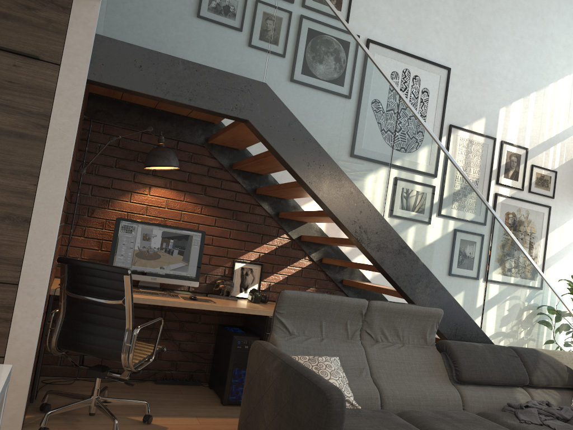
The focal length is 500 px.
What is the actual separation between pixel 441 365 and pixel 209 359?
192 cm

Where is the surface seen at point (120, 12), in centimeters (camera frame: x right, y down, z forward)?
(-97, -119, 290)

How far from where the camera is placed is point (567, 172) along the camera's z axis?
5988 millimetres

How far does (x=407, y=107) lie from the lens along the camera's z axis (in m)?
3.69

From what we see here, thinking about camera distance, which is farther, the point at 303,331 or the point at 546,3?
the point at 546,3

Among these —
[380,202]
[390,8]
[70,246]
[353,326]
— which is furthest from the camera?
[390,8]

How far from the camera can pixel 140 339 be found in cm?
406

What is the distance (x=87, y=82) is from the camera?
286cm

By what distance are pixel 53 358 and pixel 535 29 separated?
19.9 ft

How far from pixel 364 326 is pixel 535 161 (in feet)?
12.0

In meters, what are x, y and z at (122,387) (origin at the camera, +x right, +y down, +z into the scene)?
(-1.26, 1.32, 3.82)

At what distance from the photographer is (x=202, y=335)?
13.7 ft

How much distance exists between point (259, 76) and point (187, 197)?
1.40 m

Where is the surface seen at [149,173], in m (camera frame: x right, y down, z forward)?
(-1.13, -0.34, 4.09)

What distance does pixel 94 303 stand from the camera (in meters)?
2.91

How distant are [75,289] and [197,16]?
1.81 meters

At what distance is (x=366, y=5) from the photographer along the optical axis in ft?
16.1

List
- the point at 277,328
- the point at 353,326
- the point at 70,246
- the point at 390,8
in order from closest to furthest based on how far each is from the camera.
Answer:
the point at 277,328, the point at 353,326, the point at 70,246, the point at 390,8

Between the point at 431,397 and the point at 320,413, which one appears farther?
the point at 431,397

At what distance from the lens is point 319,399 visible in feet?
7.21

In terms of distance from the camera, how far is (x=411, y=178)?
3.69 meters

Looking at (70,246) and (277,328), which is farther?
(70,246)

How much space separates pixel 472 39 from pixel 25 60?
15.0 feet
